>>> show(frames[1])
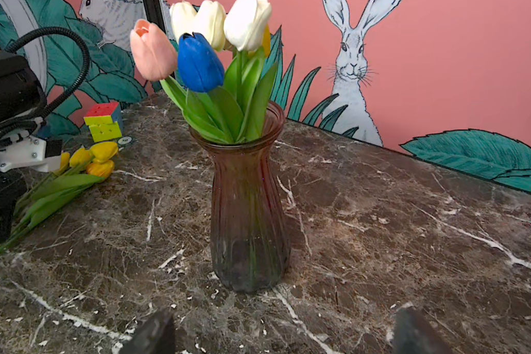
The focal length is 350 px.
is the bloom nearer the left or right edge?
left
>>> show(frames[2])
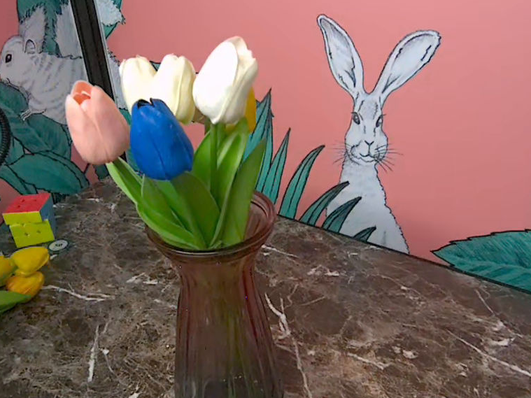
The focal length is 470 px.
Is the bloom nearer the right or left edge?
left
